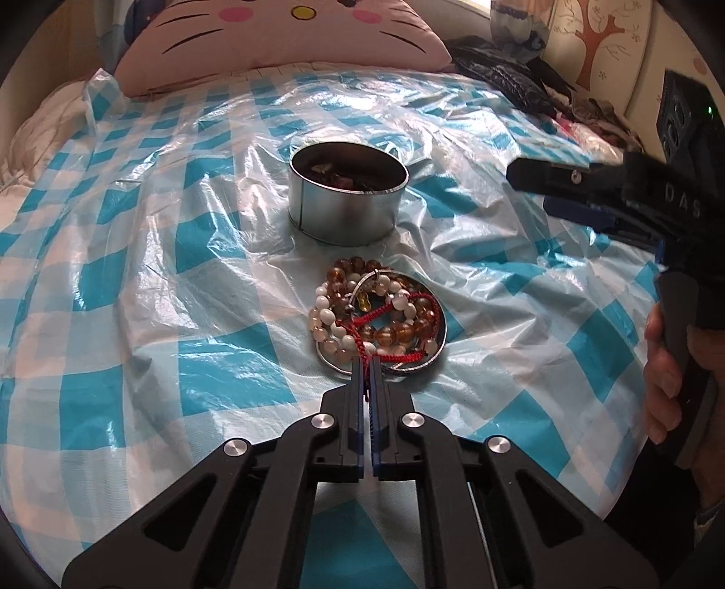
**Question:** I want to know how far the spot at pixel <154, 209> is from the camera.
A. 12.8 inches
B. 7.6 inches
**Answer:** B

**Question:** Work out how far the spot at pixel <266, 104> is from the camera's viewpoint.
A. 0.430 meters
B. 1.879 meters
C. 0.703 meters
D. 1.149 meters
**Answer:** A

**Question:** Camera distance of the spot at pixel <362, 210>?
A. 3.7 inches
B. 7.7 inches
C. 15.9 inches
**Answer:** B

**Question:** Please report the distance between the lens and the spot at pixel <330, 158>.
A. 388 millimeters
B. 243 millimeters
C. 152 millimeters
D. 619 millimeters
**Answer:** B

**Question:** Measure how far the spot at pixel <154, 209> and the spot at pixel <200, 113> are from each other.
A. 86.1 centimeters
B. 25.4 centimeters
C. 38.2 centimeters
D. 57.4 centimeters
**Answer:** C

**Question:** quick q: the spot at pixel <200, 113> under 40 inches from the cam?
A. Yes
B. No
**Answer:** A

